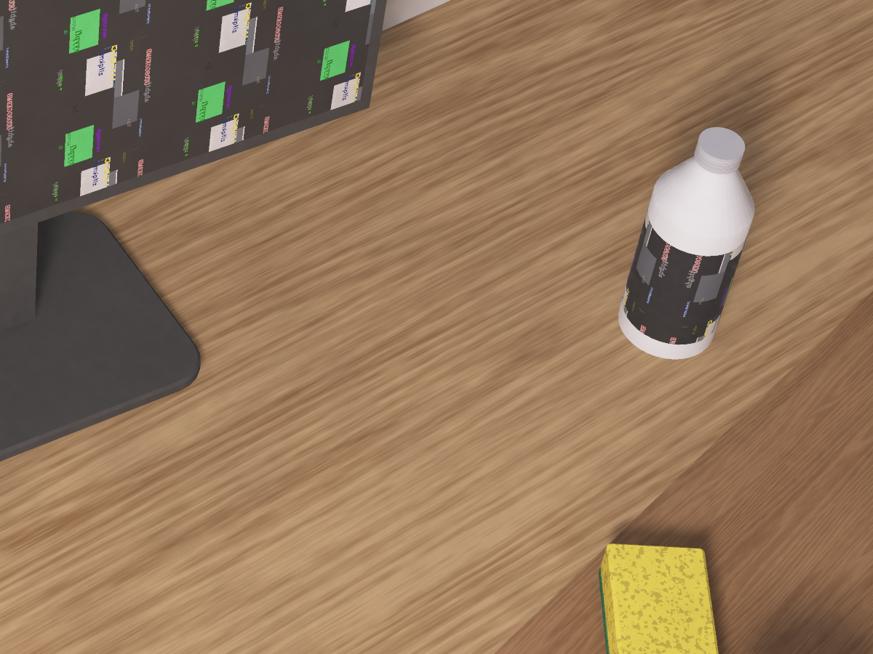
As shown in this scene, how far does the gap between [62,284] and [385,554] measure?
0.290 metres

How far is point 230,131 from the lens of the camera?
5.148ft

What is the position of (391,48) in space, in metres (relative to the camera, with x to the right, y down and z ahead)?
(-0.034, -0.208, 1.846)

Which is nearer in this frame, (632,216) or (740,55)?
(632,216)

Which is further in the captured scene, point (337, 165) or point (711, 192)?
point (337, 165)

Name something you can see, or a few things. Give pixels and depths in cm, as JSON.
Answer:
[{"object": "bottle", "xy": [688, 250], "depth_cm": 159.7}]

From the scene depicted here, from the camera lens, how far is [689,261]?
1603 mm

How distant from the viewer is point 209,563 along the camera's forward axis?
4.935 ft

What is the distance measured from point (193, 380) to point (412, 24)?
403mm

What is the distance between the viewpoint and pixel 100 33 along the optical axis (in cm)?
143.8

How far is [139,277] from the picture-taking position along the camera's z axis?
5.384ft

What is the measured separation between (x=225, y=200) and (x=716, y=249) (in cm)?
35.0

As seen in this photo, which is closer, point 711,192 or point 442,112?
point 711,192

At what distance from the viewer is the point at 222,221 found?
1700mm

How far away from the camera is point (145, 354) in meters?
1.596

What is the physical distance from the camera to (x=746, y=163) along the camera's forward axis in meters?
1.815

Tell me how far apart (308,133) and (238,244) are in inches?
4.94

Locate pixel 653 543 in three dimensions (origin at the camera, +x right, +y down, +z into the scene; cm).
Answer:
(13.7, 13.6, 156.2)
